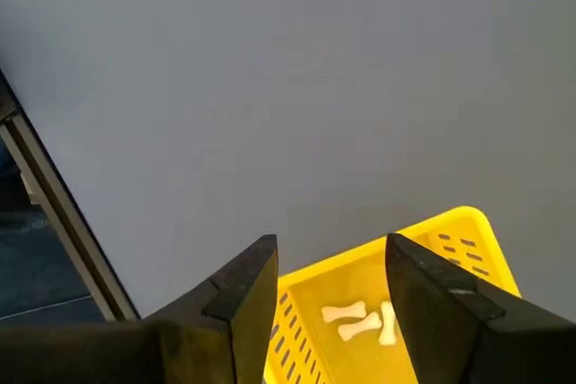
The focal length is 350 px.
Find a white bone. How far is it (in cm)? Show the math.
Location: (371, 323)
Edges: (340, 334), (379, 318)
Size in the image = √((379 − 340)² + (334 − 318)²) = 42 px
Real size ≈ 2.4 cm
Depth = focal length × real size ÷ size in the image = 350 × 2.4 ÷ 42 = 20.0 cm
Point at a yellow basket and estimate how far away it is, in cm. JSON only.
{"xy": [312, 357], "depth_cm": 19.8}
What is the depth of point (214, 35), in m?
0.204
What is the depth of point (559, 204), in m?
0.190
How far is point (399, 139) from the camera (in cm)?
19.7
